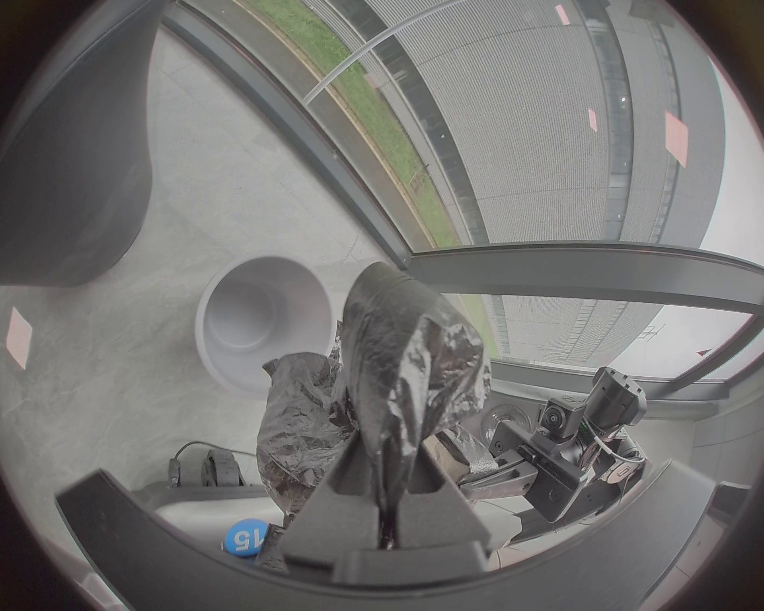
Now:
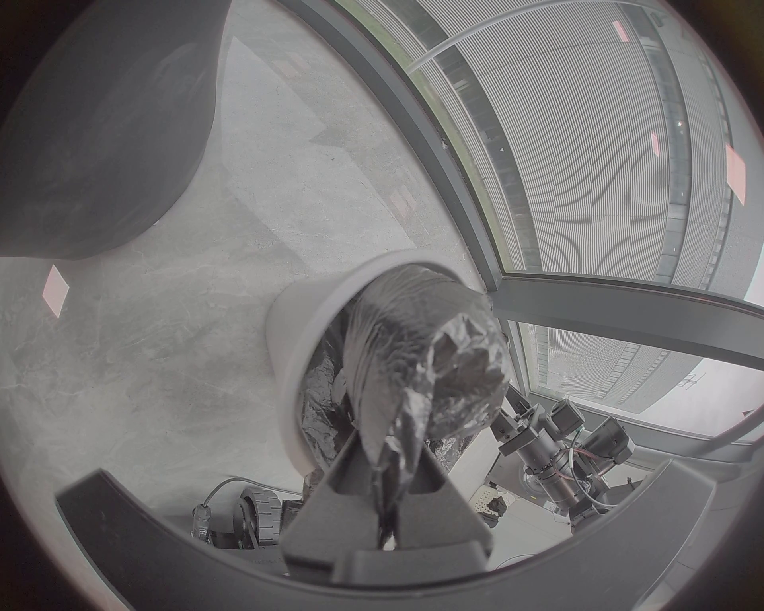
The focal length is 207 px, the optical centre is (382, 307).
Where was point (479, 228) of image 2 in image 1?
[378, 219]
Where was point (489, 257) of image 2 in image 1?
[392, 241]
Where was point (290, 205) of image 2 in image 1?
[211, 228]
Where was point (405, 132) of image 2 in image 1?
[300, 151]
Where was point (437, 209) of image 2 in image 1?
[336, 209]
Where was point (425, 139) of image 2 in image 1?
[316, 155]
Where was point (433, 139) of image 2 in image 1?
[324, 153]
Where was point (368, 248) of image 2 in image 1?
[274, 250]
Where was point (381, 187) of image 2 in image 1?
[281, 201]
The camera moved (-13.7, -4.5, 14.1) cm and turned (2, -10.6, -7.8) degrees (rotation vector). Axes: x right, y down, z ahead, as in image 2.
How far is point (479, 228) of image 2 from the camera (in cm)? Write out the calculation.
Same point in image 1: (378, 219)
Lens distortion: too large to triangulate
Depth by eye ≈ 57.6 cm
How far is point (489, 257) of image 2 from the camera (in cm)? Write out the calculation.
Same point in image 1: (392, 241)
Lens distortion: too large to triangulate
Depth by eye ≈ 63.2 cm
